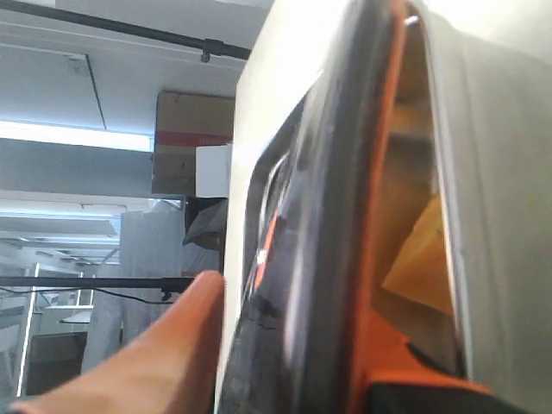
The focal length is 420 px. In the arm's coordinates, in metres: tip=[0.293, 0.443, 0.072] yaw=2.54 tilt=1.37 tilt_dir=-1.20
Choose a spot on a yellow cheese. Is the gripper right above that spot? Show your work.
Yellow cheese: pixel (423, 259)
Going straight down, the gripper lands at: (534, 304)
Gap right in the picture ~ 0.000 m
Gap up in the picture ~ 0.014 m
Picture right, in the arm's axes = (cos(yaw), sin(yaw)) = (cos(2.54), sin(2.54)) = (-0.824, 0.566)
Picture up, in the arm's axes = (-sin(yaw), cos(yaw)) = (-0.566, -0.824)
Move = gap right * picture right + gap up * picture up = 0.000 * (-0.824, 0.566) + 0.014 * (-0.566, -0.824) = (-0.008, -0.012) m
Target = tip + move = (0.293, 0.443) + (-0.008, -0.012) = (0.285, 0.431) m
Distance to move = sqrt((-0.008)**2 + (-0.012)**2) = 0.014 m
Lined up (within 0.02 m)? 0.014 < 0.02, so yes
